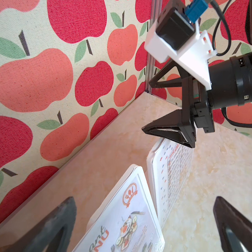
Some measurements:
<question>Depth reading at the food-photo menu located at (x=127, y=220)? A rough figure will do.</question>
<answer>20 cm</answer>
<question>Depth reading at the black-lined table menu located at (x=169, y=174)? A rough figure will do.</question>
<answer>30 cm</answer>
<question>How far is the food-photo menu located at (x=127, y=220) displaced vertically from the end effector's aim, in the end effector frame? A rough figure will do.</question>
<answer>down 12 cm</answer>
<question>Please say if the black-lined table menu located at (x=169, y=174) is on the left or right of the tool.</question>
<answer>right</answer>
